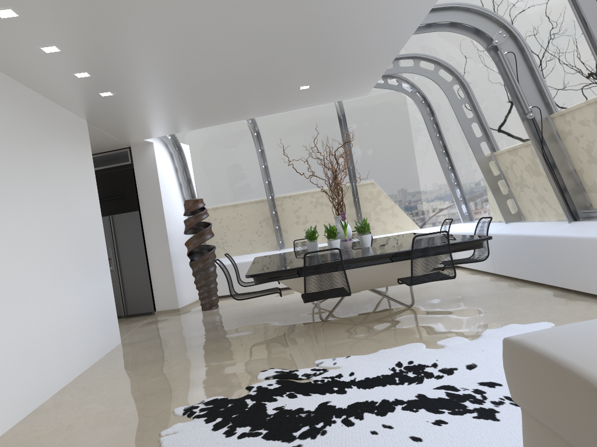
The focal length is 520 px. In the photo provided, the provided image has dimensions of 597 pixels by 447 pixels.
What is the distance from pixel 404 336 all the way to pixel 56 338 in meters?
3.24

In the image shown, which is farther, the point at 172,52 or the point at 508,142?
the point at 508,142

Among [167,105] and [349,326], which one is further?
[167,105]

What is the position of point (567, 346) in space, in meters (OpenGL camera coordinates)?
(0.56, -0.26, -1.08)

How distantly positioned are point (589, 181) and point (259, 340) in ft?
12.8

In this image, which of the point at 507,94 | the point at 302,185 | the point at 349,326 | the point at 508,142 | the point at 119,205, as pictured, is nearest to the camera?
the point at 349,326

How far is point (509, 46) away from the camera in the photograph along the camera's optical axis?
5.61 metres

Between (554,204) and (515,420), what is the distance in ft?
14.4

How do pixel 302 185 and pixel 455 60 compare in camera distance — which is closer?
pixel 455 60

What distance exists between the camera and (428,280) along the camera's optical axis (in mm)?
4806

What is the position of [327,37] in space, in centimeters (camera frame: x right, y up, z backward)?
(28, 179, -496)

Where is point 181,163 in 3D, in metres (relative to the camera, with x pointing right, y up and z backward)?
(-2.20, 1.12, -9.67)

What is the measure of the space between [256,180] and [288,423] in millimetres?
6852

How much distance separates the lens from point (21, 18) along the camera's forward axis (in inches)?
143

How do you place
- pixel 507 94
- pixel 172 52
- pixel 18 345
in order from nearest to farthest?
pixel 18 345 < pixel 172 52 < pixel 507 94

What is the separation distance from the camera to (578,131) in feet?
17.3

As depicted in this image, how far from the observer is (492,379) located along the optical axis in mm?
3294

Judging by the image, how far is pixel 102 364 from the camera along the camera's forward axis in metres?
5.57

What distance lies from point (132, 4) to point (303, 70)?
2573mm

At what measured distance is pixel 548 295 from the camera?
557cm

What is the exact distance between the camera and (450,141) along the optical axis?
339 inches

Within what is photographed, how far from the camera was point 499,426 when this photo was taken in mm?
2617

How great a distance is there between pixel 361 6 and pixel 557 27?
2065 millimetres
